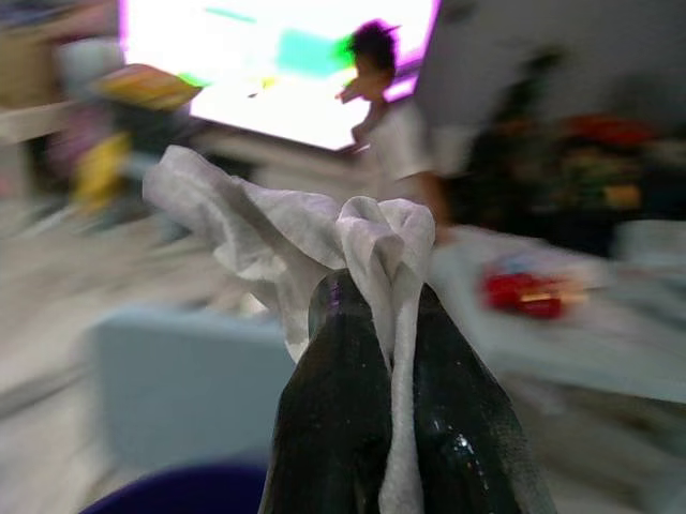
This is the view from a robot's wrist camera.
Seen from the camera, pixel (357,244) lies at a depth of 79 millimeters.
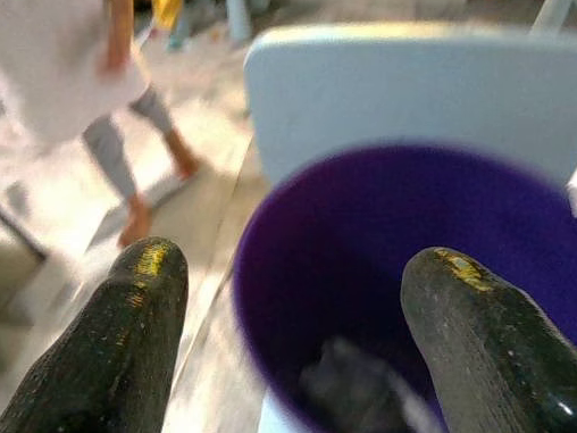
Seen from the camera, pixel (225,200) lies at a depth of 1170 millimeters.
